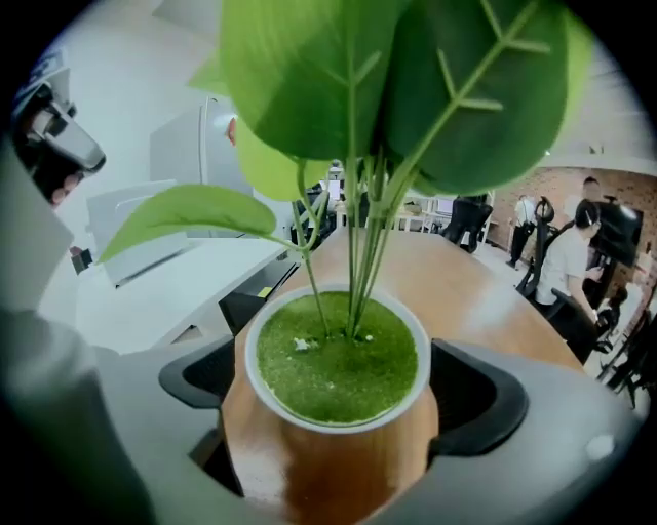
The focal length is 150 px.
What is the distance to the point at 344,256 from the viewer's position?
1.494ft

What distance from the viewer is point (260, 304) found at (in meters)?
0.693

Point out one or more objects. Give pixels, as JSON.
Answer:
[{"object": "pot", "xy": [337, 390]}]

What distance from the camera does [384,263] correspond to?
1.372ft
